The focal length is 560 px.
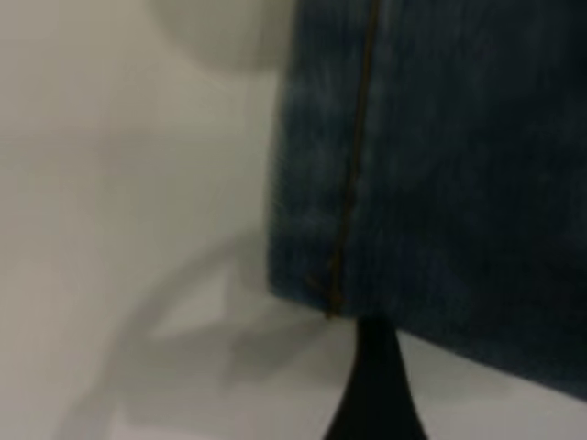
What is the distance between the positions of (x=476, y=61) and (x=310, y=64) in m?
0.038

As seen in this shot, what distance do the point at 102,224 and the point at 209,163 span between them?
32 millimetres

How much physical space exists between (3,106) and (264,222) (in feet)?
0.227

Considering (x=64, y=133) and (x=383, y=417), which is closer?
(x=383, y=417)

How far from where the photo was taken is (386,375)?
0.324 feet

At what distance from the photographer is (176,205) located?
0.142 metres

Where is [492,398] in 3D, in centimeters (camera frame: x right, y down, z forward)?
(5.1, 4.5, 14.9)

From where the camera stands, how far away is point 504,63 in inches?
5.06

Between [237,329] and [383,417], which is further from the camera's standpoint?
[237,329]

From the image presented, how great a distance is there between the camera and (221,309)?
14.5 cm

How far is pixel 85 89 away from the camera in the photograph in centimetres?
13.8

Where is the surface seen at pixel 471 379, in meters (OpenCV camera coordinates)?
(0.045, 0.040, 0.148)

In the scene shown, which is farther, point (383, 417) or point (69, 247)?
point (69, 247)

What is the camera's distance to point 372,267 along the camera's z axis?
0.456 feet

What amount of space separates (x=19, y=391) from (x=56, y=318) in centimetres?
2.3

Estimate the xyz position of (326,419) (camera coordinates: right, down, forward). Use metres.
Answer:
(0.007, 0.052, 0.151)

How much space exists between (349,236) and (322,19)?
0.169ft

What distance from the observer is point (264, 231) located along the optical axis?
0.142 meters

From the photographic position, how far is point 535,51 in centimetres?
12.8

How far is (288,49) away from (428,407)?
0.099 meters

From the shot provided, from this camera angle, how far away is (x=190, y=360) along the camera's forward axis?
0.148m
